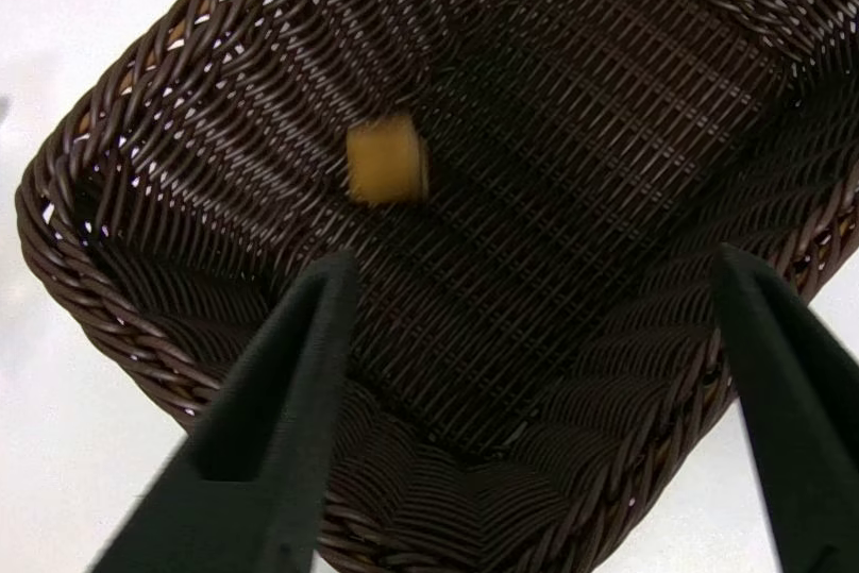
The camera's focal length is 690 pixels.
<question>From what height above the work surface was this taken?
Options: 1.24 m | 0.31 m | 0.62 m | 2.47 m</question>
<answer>0.31 m</answer>
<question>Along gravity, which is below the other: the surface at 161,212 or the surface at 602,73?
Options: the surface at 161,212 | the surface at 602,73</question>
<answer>the surface at 602,73</answer>
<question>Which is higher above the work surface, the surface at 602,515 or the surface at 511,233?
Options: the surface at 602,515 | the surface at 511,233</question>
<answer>the surface at 602,515</answer>
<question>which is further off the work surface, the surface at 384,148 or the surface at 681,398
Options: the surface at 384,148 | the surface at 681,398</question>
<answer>the surface at 681,398</answer>
